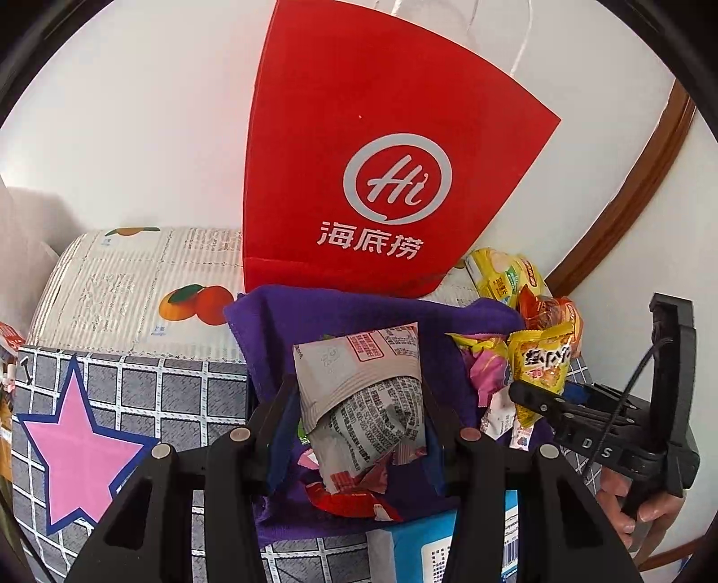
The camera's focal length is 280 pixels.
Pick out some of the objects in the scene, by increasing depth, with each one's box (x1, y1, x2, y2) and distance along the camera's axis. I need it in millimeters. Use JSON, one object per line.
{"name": "red snack package", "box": [305, 482, 402, 522], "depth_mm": 151}
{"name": "red paper bag", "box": [243, 0, 560, 297], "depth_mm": 162}
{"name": "purple cloth", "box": [225, 286, 524, 546], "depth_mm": 230}
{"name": "pink snack package", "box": [448, 334, 511, 408], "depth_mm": 259}
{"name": "red snack package", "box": [517, 285, 584, 358], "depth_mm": 330}

